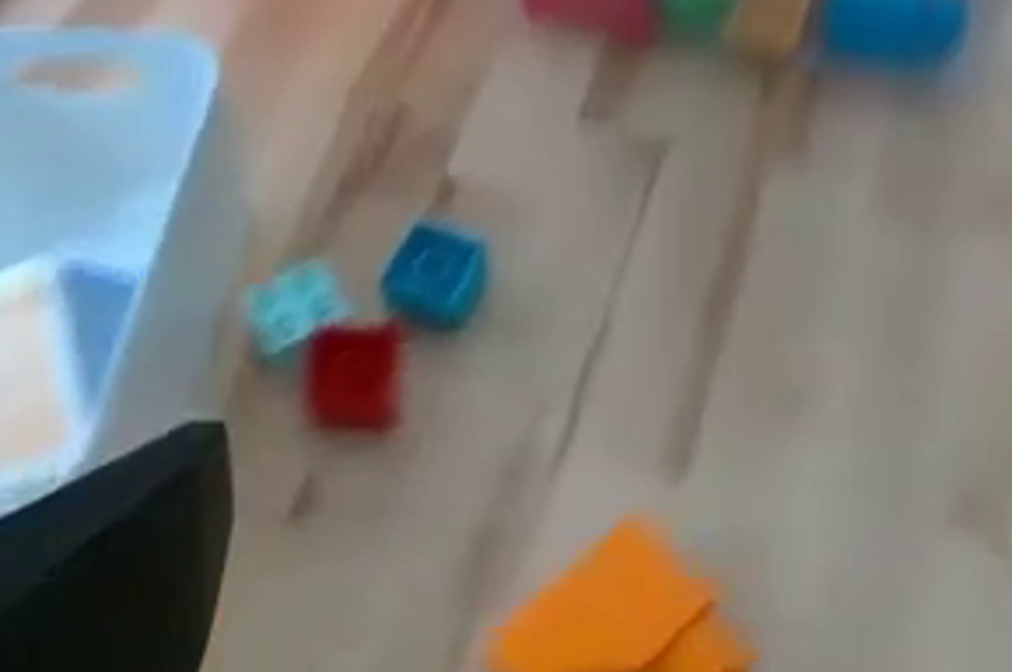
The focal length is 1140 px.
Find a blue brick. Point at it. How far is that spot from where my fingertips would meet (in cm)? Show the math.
Where the fingertips would meet: at (619, 464), depth ≈ 11.0 cm
Blue brick: at (439, 271), depth ≈ 43.5 cm
Ahead = object depth - fingertip depth = 43.5 - 11.0 = 32.5 cm
Right of the fingertips ≈ -3.9 cm
Down from the fingertips ≈ -1.7 cm
Distance = √(ahead² + right² + down²) = √(32.5² + (-3.9)² + (-1.7)²) = 32.8 cm
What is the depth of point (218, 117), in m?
0.420
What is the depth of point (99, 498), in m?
0.086
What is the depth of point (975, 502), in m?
0.388
